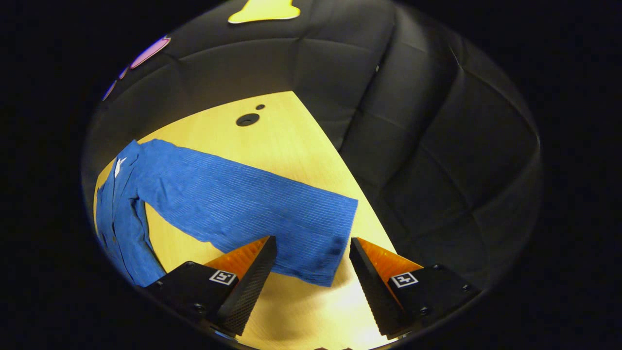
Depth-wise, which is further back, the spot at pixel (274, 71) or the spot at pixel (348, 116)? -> the spot at pixel (348, 116)
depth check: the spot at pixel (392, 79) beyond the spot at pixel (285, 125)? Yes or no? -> yes
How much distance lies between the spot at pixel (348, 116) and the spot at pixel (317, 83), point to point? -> ~21.3cm
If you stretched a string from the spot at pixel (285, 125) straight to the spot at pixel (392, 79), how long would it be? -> ~37.8cm
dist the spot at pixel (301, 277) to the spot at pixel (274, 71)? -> ~47.4cm
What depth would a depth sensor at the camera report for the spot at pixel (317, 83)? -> ~37.9cm
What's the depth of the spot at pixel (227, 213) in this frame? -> ~17.2cm
